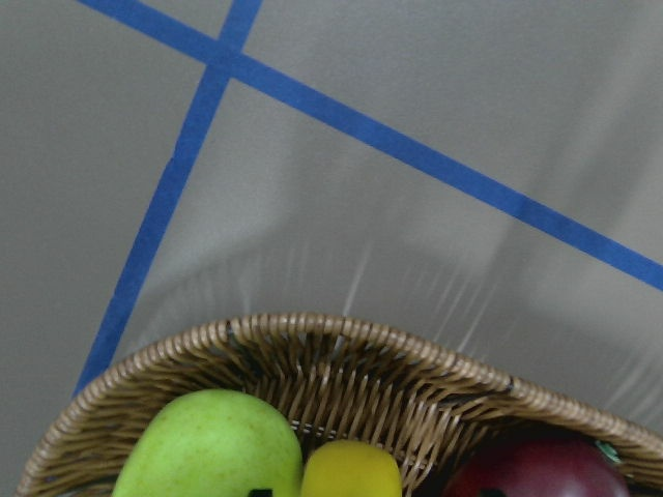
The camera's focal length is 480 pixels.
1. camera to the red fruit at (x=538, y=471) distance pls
17.8cm
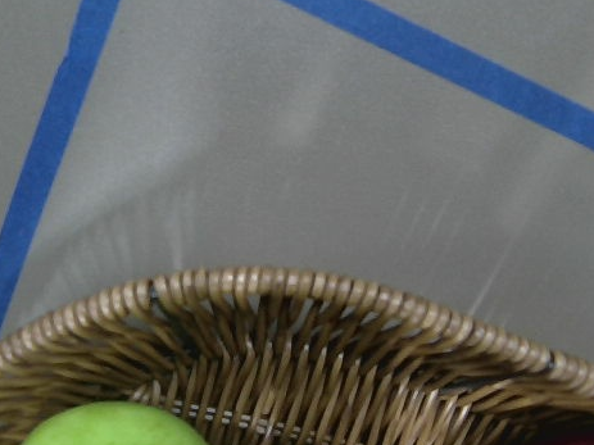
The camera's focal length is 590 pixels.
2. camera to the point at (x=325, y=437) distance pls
19.4cm
